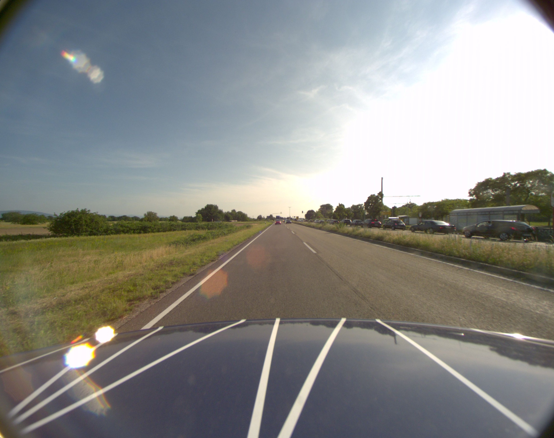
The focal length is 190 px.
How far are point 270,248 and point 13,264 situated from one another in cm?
1416

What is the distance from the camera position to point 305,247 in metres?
11.4

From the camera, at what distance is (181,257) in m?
9.55

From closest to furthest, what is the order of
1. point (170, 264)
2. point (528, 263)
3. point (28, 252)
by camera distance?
point (528, 263)
point (170, 264)
point (28, 252)

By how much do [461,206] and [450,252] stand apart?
65.6m

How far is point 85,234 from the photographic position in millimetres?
27682

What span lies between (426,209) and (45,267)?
74.4 m

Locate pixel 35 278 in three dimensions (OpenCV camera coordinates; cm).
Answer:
(-1040, 247, 834)

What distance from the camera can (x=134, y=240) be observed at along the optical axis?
20732 mm

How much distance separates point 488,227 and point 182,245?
79.0ft

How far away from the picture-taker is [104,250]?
15.4m

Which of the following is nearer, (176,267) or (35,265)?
(176,267)

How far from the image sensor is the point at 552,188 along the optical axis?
28265 mm

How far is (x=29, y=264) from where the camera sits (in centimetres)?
1056

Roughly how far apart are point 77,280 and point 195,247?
8.37 m

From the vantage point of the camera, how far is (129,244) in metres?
17.2

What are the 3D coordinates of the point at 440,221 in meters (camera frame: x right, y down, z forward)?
(60.06, 0.18, 71.83)

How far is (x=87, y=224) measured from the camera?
28.0 m

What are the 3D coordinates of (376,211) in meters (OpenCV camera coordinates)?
(20.57, -1.98, 40.53)

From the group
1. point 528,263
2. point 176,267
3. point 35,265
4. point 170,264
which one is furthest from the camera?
point 35,265

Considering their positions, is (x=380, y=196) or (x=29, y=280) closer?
(x=29, y=280)

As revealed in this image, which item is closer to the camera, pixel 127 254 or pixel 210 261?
pixel 210 261

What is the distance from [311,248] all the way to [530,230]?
15338 mm
